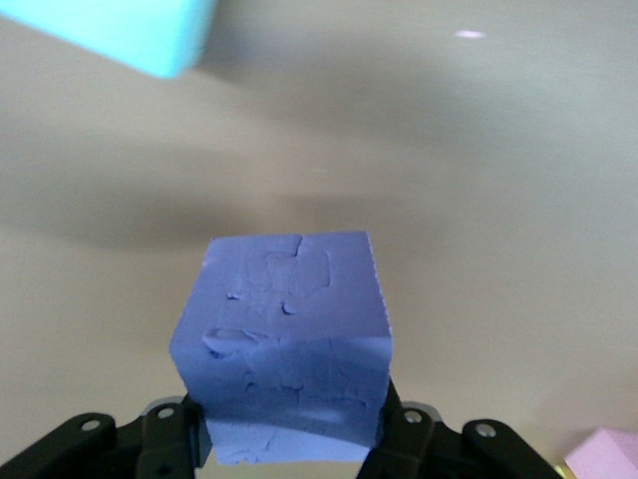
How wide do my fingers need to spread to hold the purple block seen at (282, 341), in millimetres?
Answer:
62 mm
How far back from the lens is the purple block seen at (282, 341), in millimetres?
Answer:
108 mm
